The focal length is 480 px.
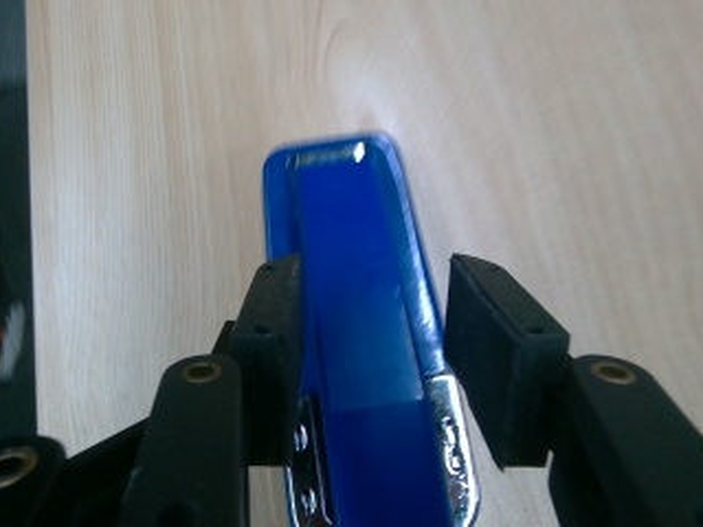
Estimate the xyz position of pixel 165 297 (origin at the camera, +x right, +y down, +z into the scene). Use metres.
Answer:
(-0.067, 0.012, 0.170)

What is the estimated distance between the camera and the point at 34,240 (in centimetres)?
17.5

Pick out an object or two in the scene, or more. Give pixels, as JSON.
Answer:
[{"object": "stapler", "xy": [354, 251]}]

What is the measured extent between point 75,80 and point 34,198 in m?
0.054

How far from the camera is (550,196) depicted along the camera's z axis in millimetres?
182

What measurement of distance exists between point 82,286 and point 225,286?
0.053 m

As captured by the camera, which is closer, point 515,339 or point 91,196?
point 515,339

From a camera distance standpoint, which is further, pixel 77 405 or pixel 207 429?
pixel 77 405

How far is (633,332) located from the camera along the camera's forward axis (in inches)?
6.63

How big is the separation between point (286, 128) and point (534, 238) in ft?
0.341

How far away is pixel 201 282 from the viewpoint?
17.1 cm

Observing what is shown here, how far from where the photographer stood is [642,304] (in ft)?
0.562

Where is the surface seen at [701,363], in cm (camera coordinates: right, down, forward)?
(11.9, 3.4, 16.6)

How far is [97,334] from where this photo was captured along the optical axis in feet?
0.543

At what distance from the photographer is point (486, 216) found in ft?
0.590

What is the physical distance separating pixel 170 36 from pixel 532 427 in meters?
0.206

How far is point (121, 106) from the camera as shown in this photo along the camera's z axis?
0.192m

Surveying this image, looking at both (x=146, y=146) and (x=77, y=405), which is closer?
(x=77, y=405)
